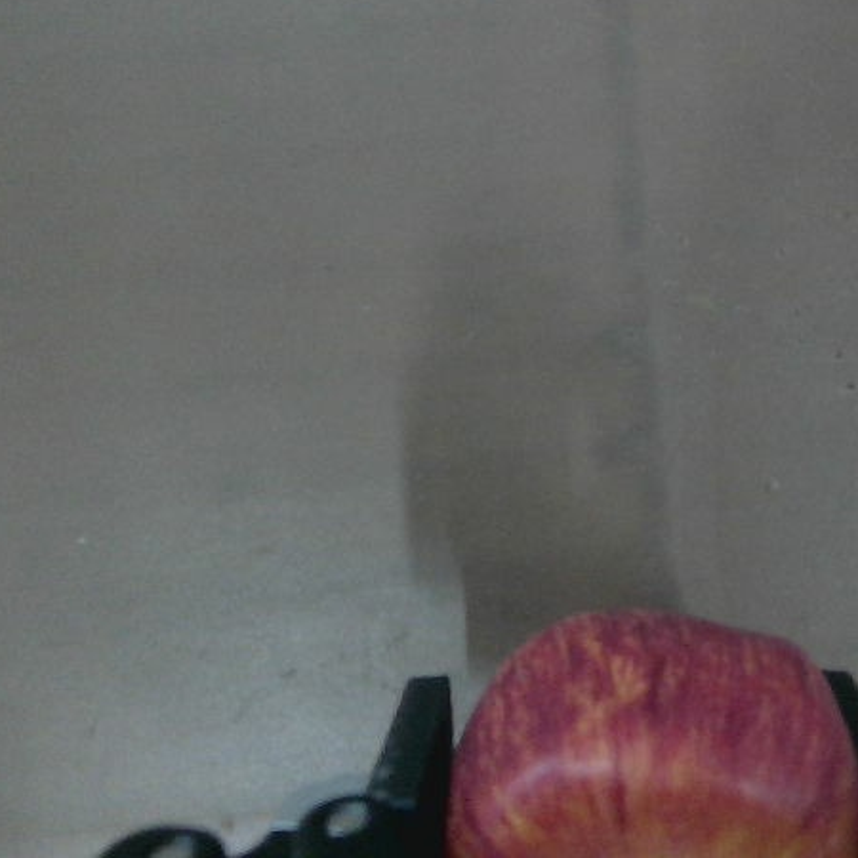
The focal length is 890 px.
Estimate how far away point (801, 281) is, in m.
0.157
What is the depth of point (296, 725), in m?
0.166
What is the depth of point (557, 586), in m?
0.163
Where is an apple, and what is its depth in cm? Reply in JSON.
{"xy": [639, 733], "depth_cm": 11.4}
